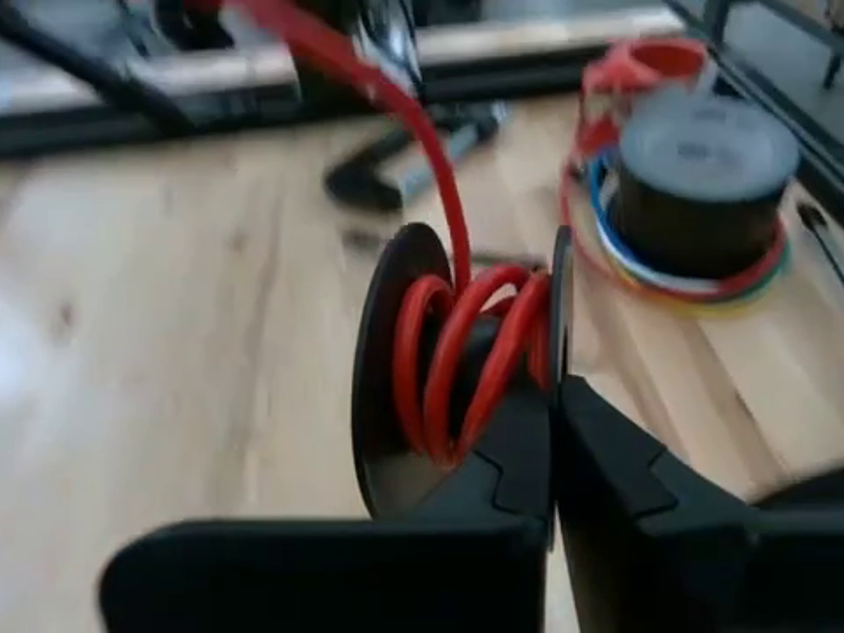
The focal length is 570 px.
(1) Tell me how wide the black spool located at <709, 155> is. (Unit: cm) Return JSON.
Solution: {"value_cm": 9.4}
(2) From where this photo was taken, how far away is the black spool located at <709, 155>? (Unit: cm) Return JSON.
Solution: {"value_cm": 35.2}
